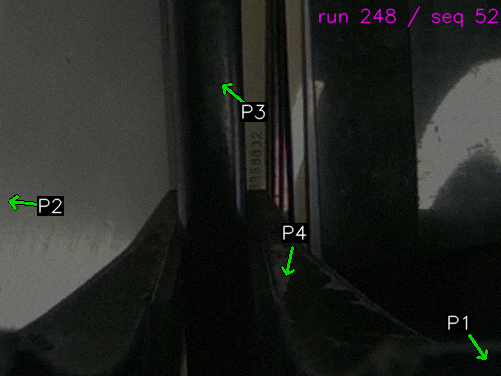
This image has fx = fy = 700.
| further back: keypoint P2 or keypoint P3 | keypoint P2 |
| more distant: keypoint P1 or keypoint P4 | keypoint P4 |
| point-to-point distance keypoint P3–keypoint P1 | 7.3 cm |
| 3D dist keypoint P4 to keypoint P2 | 9.3 cm |
